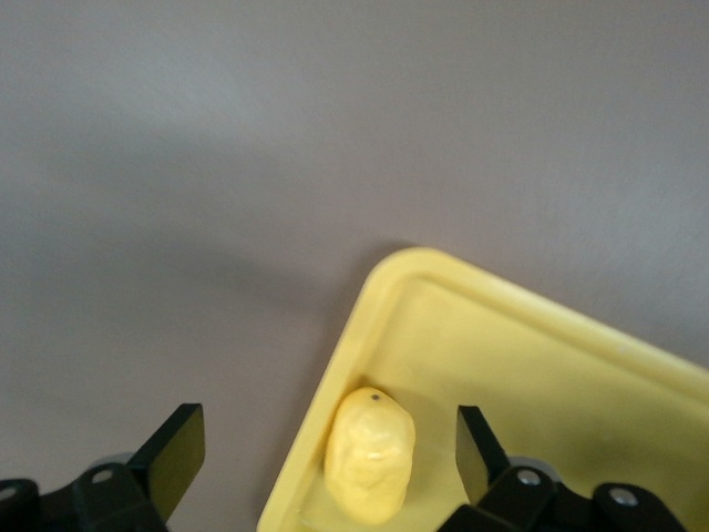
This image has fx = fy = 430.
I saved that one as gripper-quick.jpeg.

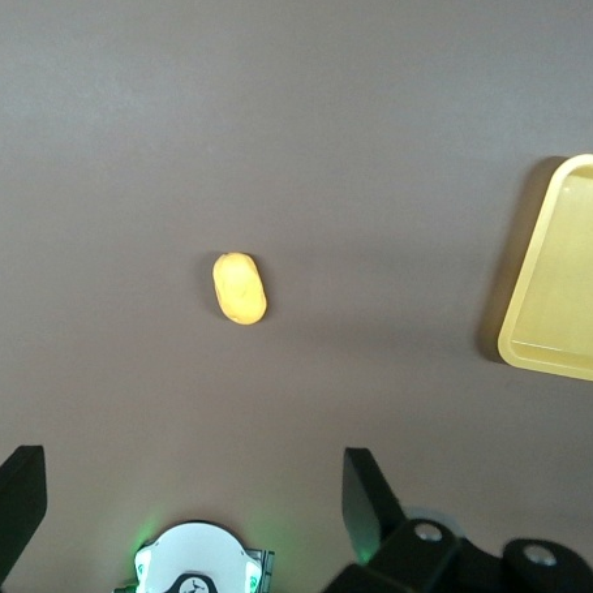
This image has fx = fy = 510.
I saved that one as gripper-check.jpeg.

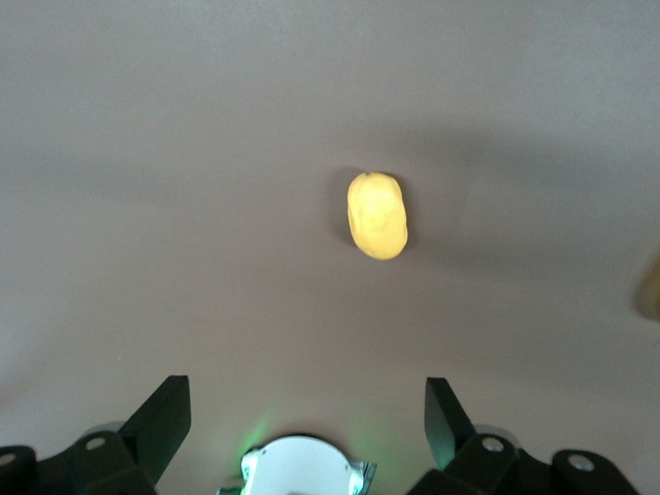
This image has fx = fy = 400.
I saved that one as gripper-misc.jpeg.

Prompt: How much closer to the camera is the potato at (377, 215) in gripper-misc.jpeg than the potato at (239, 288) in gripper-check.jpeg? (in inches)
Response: 8.7

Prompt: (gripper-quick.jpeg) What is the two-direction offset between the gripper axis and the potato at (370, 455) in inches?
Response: 0.7 to the right, then 2.5 down

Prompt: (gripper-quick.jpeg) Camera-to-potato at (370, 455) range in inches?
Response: 10.6

